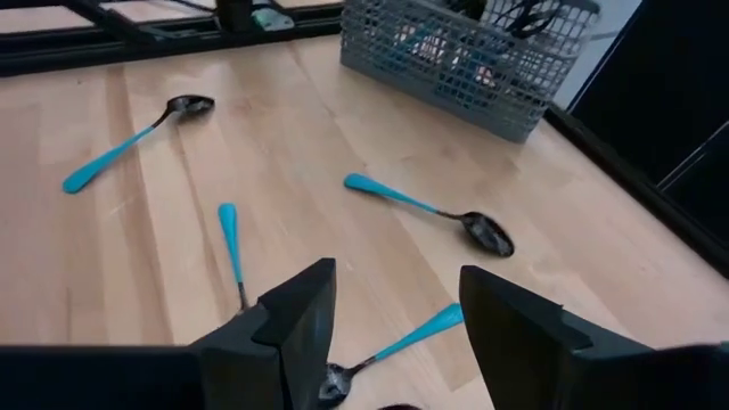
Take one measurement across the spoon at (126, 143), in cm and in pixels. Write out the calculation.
Real span ≈ 18.2 cm
Edge pixels: (63, 183), (202, 97)
Span in the image = √((202 - 63)² + (183 - 97)²) = 163 px
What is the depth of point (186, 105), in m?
0.456
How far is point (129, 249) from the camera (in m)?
0.341
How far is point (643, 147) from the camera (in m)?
1.332
